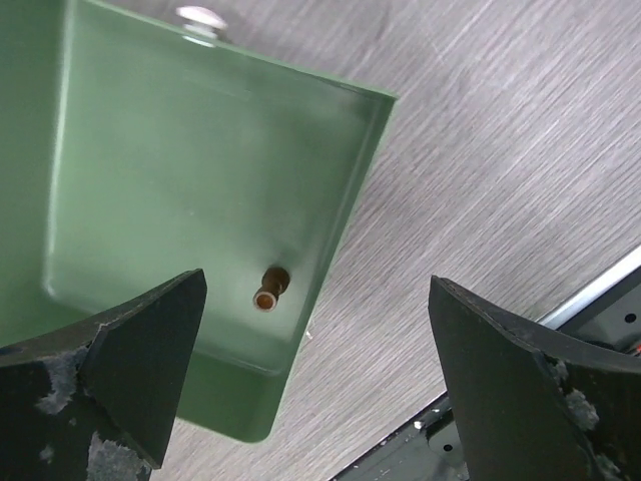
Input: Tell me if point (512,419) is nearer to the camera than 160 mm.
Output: yes
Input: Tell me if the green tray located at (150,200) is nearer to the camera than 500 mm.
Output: yes
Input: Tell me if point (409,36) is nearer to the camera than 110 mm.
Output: no
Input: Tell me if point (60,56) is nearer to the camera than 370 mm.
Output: yes
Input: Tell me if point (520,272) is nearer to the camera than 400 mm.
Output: yes
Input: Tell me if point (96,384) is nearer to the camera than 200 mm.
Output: yes
